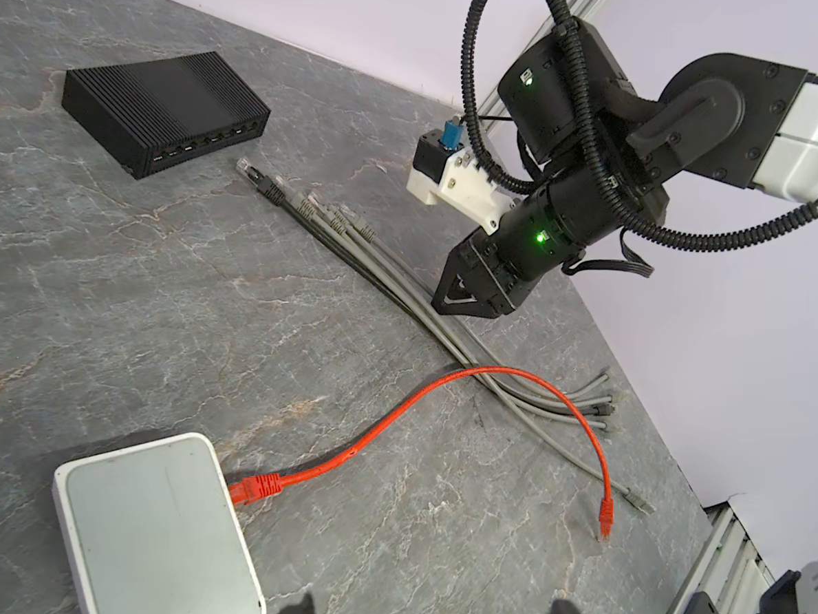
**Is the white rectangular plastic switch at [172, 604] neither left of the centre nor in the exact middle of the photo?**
no

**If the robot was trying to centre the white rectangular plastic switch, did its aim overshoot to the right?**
yes

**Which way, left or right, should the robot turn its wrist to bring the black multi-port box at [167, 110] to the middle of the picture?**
left

